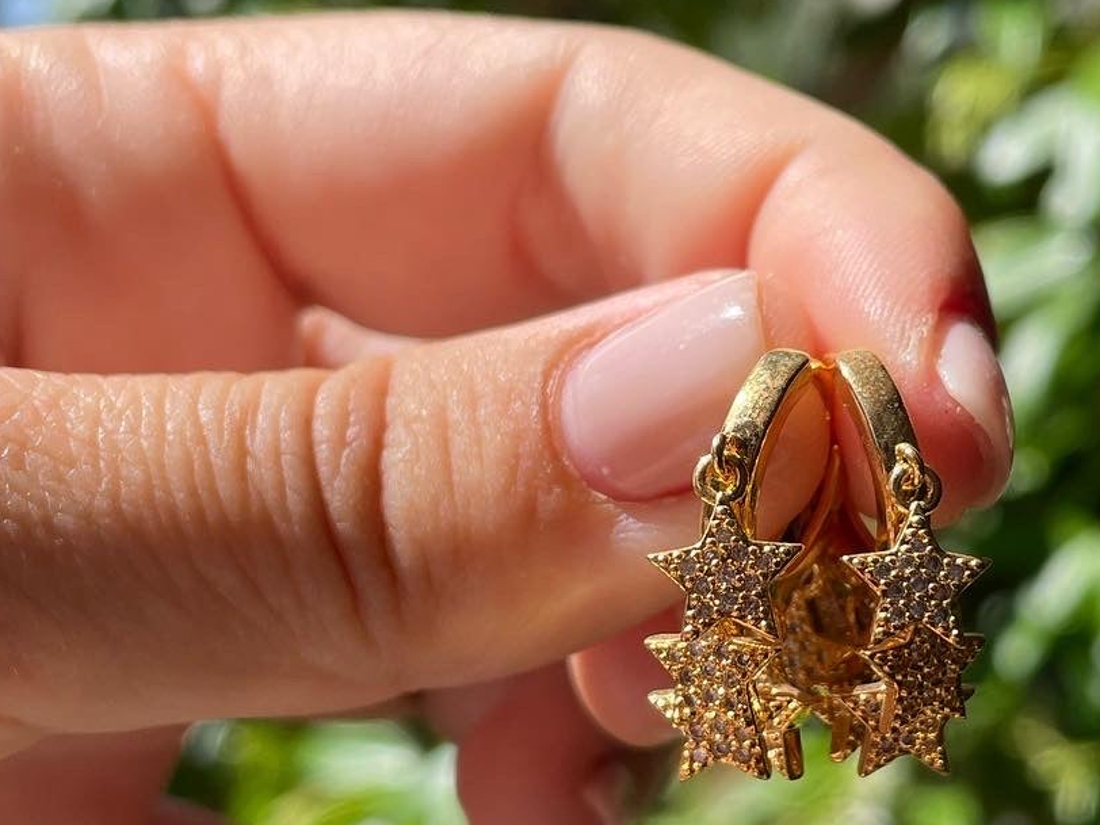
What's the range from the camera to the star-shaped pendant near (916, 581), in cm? Maybe 14.9 cm.
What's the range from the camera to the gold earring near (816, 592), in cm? Maybe 16.1 cm.
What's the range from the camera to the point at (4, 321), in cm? Maybe 18.7 cm.
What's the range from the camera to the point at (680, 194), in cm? Maybe 18.6 cm.
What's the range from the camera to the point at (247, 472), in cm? Maybe 14.7 cm.
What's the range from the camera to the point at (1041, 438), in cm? Maybe 22.5 cm.
